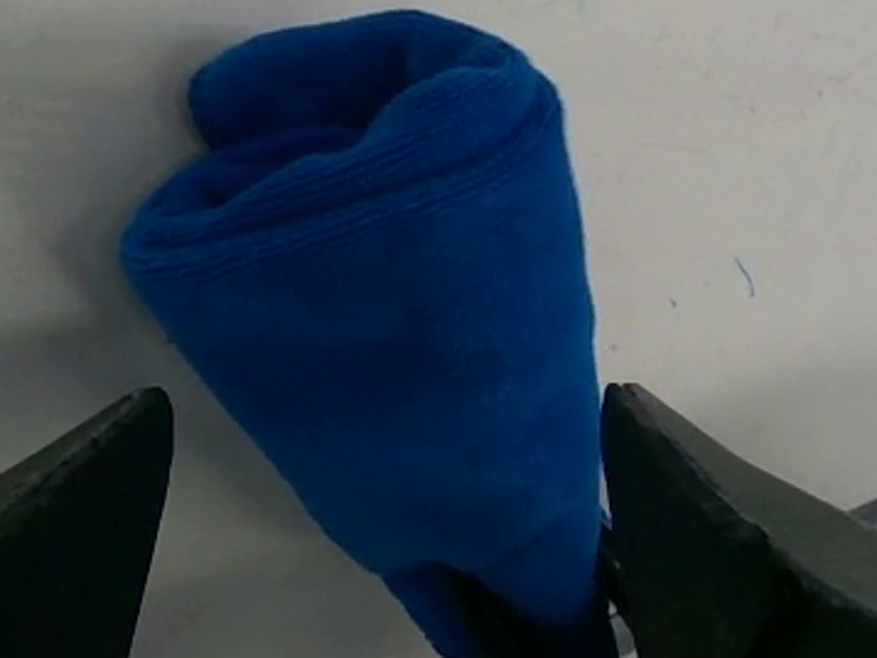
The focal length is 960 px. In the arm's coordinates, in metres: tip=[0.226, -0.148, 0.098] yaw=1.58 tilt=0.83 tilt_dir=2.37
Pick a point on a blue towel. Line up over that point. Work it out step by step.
Blue towel: pixel (362, 268)
Going straight down, the gripper lands at: (292, 333)
Gap right in the image ~ 0.007 m
Gap up in the image ~ 0.013 m
Image right, in the arm's axes = (cos(yaw), sin(yaw)) = (cos(1.58), sin(1.58)) = (-0.009, 1.000)
Image up, in the arm's axes = (-sin(yaw), cos(yaw)) = (-1.000, -0.009)
Move = gap right * image right + gap up * image up = 0.007 * (-0.009, 1.000) + 0.013 * (-1.000, -0.009) = (-0.013, 0.007) m
New position = tip + move = (0.226, -0.148) + (-0.013, 0.007) = (0.213, -0.141) m
Distance to move = sqrt((-0.013)**2 + 0.007**2) = 0.015 m
Lined up already (within 0.02 m)? 0.015 < 0.02, so yes
